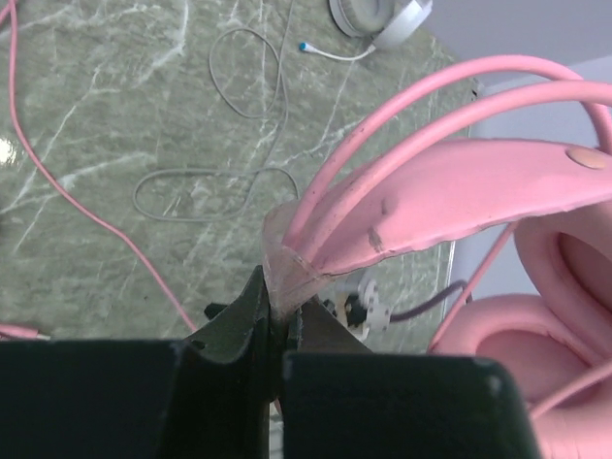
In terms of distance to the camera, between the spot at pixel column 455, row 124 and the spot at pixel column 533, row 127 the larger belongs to the spot at pixel column 533, row 127.
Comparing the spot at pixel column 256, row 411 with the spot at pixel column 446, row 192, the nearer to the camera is the spot at pixel column 256, row 411.
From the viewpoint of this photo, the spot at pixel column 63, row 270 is 37.1 centimeters away.
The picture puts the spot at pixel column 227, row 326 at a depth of 8.7 centimeters.
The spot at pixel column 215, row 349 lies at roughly 7.1 centimeters from the camera.
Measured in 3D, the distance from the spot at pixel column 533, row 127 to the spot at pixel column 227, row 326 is 90.6 centimeters.
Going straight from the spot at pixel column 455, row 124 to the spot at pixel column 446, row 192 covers 1.7 centimeters.
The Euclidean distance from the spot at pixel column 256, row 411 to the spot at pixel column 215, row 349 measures 1.4 centimeters.
